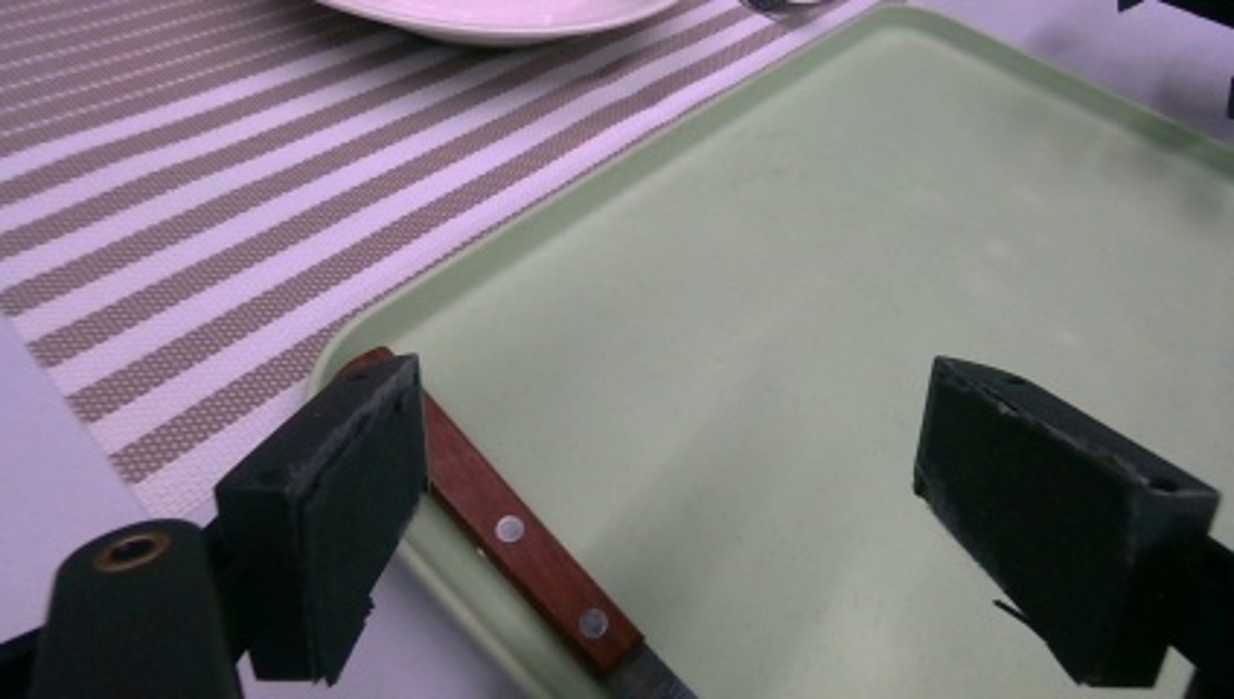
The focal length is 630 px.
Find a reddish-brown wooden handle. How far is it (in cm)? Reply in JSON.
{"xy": [472, 490], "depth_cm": 15.0}
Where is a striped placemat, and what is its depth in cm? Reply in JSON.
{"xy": [263, 152], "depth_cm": 22.2}
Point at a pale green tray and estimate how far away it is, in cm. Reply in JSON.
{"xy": [918, 202], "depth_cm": 25.5}
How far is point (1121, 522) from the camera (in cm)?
6.4
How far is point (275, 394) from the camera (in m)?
0.169
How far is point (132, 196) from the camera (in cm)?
20.2
